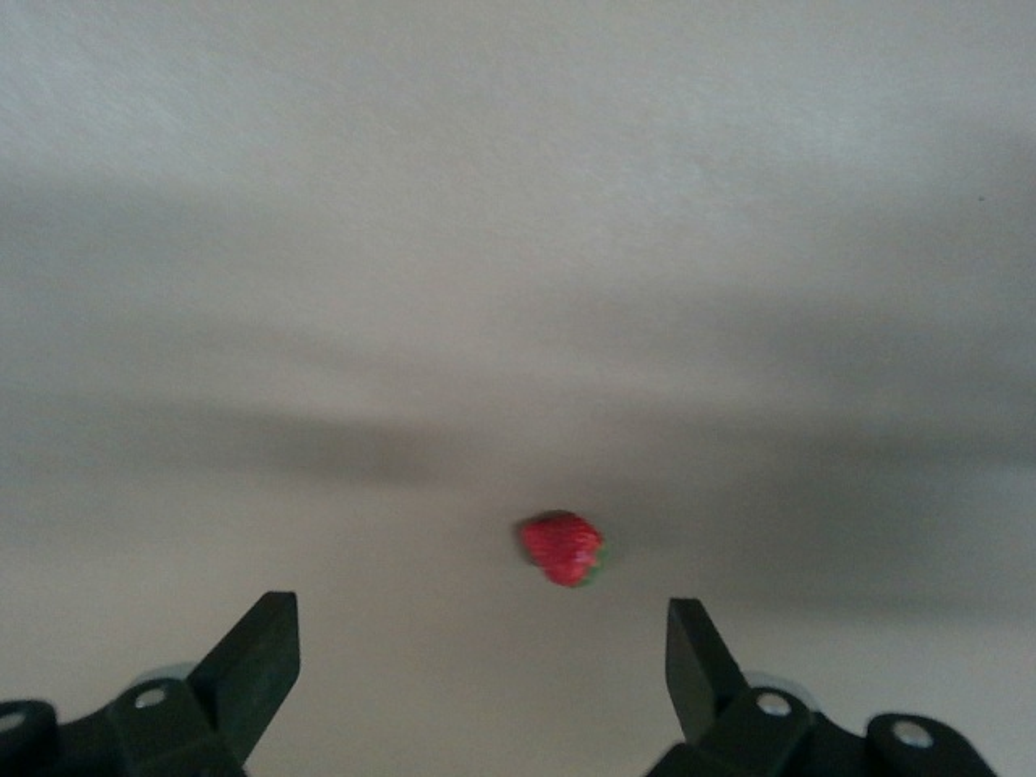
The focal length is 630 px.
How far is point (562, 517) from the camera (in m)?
0.294
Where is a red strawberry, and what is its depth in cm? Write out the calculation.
Position in the image: (562, 543)
Edges: (537, 518), (594, 575)
Span in the image = √((594 - 537)² + (575 - 518)²) = 81 px
Physical span ≈ 3.7 cm
Depth = focal length · physical span / span in the image = 630 · 3.7 / 81 = 28.8 cm
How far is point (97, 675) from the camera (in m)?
0.290
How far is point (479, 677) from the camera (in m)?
0.318
